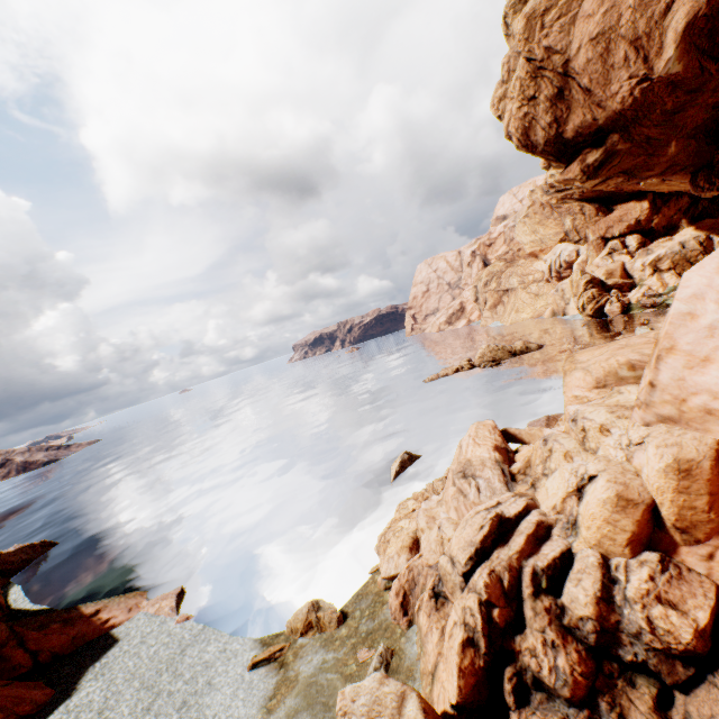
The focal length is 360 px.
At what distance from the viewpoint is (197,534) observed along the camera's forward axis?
2767 cm

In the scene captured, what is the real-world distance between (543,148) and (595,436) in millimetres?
35330

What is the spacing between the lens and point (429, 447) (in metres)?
29.4

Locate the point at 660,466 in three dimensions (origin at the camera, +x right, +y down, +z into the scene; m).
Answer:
(6.50, 2.32, 7.78)

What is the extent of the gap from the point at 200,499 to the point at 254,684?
999 inches

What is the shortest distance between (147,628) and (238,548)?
6.26 m

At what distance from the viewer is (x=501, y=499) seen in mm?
10891

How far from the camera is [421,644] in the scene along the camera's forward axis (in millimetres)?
10867

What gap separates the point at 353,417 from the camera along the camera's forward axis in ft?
154

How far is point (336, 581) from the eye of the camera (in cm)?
1739

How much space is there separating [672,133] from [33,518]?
83.6m

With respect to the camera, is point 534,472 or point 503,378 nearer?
point 534,472

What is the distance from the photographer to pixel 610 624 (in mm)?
7922

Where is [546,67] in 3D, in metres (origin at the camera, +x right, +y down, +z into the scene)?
(15.93, -24.82, 30.61)

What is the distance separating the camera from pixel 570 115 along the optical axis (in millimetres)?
31141

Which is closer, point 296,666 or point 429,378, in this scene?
point 296,666

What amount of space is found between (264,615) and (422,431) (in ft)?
66.7

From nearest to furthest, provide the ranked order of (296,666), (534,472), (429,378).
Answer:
(534,472) → (296,666) → (429,378)

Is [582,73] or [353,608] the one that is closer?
[353,608]

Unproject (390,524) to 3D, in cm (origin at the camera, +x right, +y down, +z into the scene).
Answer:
(150, 799, 1745)

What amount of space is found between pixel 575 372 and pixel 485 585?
7631 millimetres

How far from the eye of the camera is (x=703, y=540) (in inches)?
303

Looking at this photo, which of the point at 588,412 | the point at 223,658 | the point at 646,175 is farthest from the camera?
the point at 646,175
